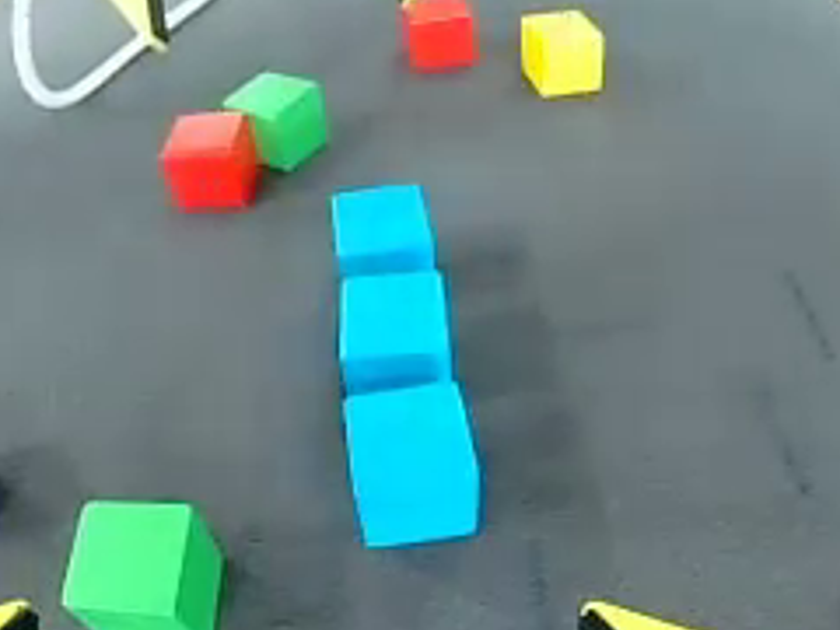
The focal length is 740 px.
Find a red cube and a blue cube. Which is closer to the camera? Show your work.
Red cube: at (208, 155), depth ≈ 28.0 cm
Blue cube: at (418, 477), depth ≈ 17.2 cm
Compare the depths: 17.2 < 28.0
Closer: blue cube
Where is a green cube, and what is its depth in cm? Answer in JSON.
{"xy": [285, 103], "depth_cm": 29.5}
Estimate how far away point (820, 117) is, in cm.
28.8
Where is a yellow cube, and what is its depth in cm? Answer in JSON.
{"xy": [565, 50], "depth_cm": 30.1}
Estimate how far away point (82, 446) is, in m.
0.230
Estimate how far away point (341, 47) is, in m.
0.381
